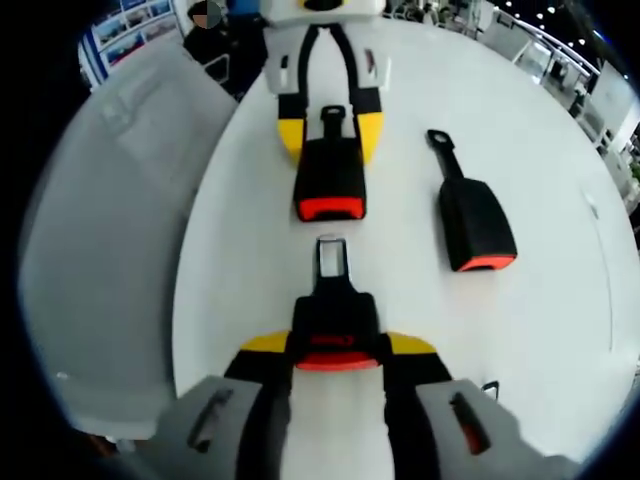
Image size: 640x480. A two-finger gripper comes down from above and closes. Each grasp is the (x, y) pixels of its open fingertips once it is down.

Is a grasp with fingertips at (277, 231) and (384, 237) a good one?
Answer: No

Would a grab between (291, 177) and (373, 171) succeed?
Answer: Yes

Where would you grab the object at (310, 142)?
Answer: [[289, 183], [376, 178]]

